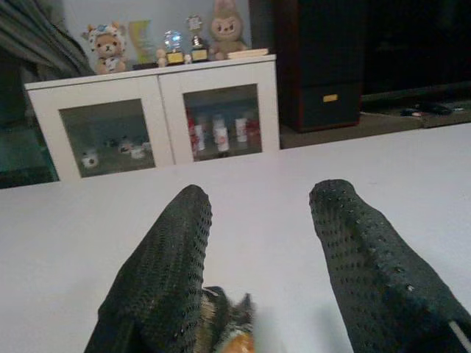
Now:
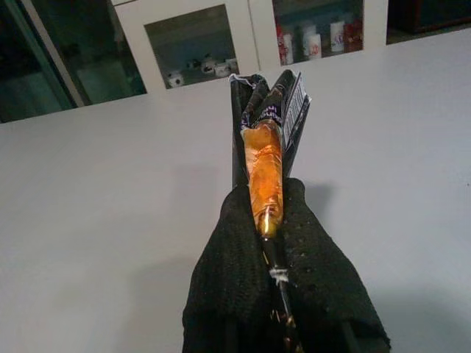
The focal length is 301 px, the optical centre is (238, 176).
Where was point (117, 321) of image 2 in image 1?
out of view
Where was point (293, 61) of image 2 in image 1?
[204, 147]
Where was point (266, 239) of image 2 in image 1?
out of view
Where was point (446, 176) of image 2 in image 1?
[281, 283]
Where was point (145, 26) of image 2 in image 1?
[59, 110]
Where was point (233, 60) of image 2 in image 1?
[149, 144]
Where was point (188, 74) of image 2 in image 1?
[103, 153]
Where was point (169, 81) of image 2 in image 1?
[83, 160]
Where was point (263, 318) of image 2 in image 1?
on the gripper
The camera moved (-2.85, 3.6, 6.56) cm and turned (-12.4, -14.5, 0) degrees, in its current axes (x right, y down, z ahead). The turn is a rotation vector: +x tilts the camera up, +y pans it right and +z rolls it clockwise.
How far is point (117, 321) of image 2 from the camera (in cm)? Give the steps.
Same point in image 1: out of view, so can't triangulate
Depth by eye ~ 15.3 cm
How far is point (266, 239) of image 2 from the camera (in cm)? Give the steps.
Same point in image 1: out of view, so can't triangulate
Depth by eye ~ 6.9 cm
